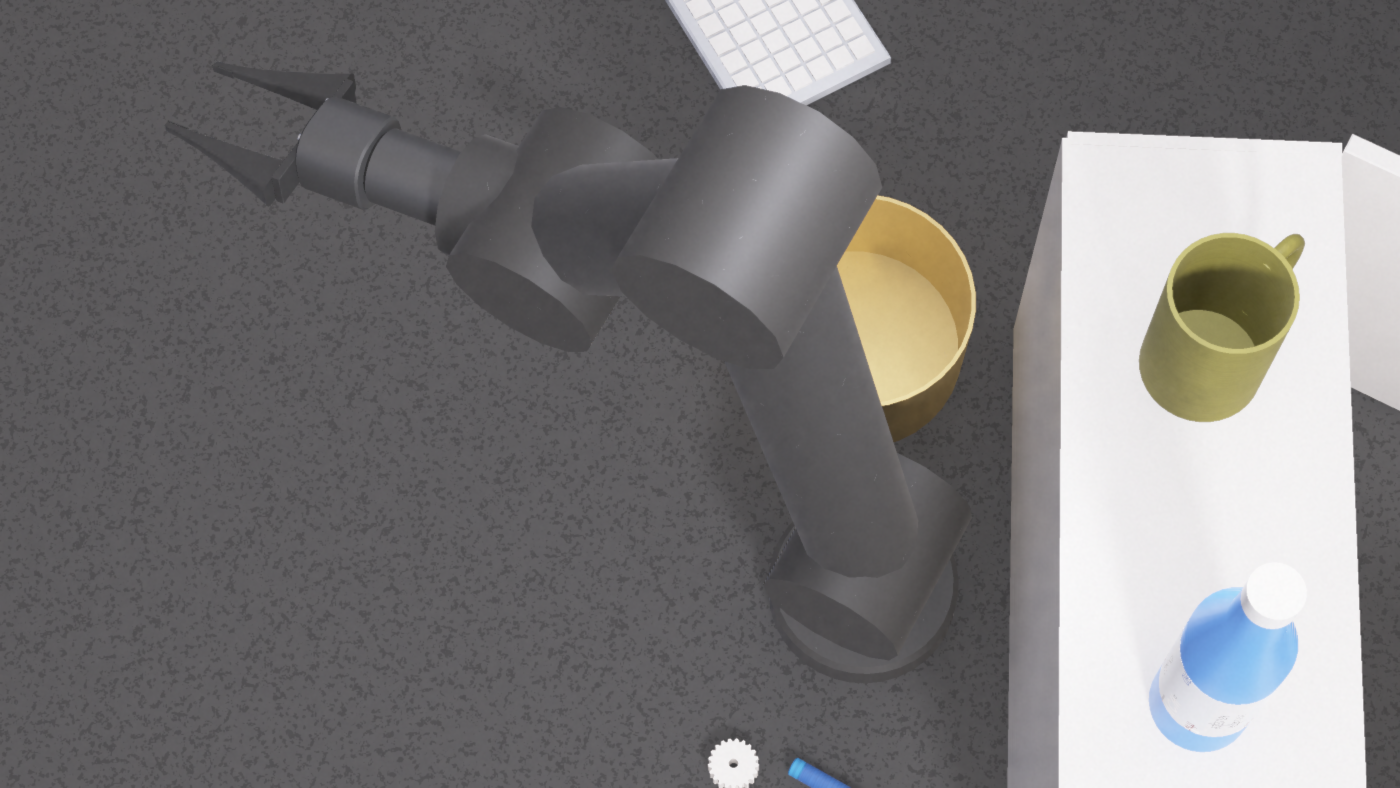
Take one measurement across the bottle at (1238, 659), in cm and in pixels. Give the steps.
True span ≈ 5.8 cm
Opposite edges: (1186, 624), (1278, 686)
Apparent span = sqrt((1278 - 1186)^2 + (686 - 624)^2) = 111 px
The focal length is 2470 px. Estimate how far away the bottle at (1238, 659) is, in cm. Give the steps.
Depth = focal length * true span / apparent span = 2470 * 5.8 / 111 = 129.1 cm
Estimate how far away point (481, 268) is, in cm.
151.2
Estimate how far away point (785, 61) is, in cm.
196.7
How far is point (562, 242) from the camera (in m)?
1.46
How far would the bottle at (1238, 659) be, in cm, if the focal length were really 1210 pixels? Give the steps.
Depth = focal length * true span / apparent span = 1210 * 5.8 / 111 = 63.2 cm
